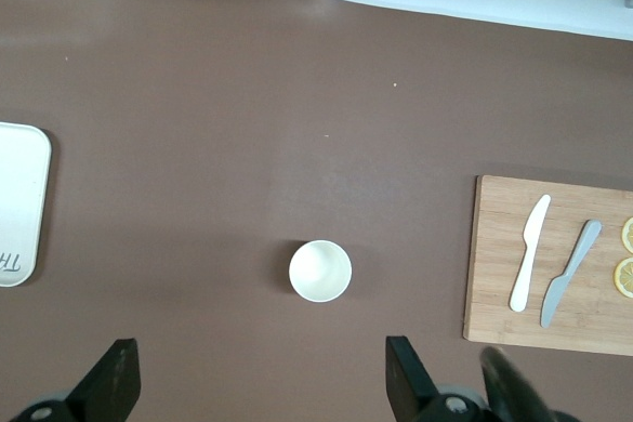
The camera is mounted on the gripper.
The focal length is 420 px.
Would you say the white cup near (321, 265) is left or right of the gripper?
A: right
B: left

A

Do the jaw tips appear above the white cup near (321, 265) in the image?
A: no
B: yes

A

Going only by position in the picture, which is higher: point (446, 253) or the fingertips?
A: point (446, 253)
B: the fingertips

A

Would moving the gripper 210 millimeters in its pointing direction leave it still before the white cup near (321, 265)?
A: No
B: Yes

B

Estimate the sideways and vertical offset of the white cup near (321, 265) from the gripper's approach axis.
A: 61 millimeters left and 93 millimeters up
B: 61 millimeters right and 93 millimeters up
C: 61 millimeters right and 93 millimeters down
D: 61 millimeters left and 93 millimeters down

C

